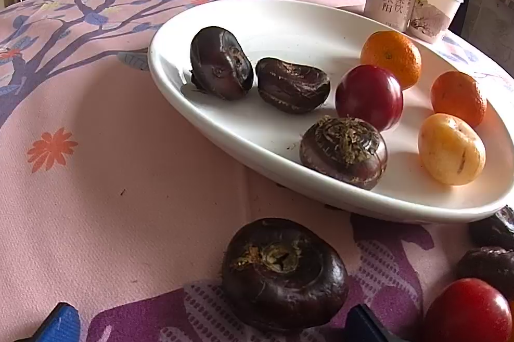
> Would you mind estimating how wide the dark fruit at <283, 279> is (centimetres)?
Roughly 4.4 cm.
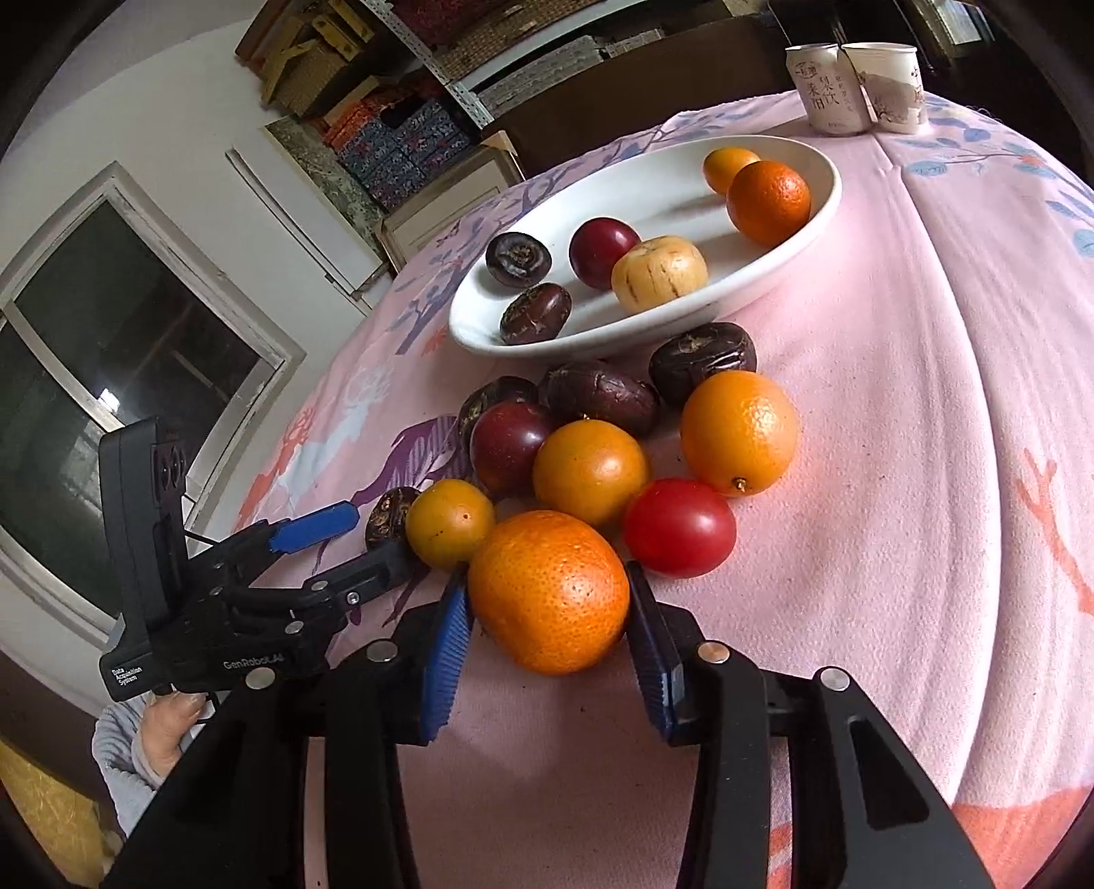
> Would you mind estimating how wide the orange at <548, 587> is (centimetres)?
Roughly 4.3 cm.
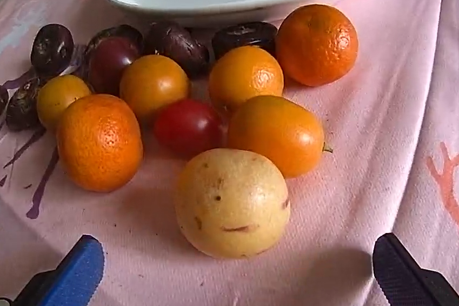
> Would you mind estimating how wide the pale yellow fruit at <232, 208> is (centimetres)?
Roughly 4.0 cm.
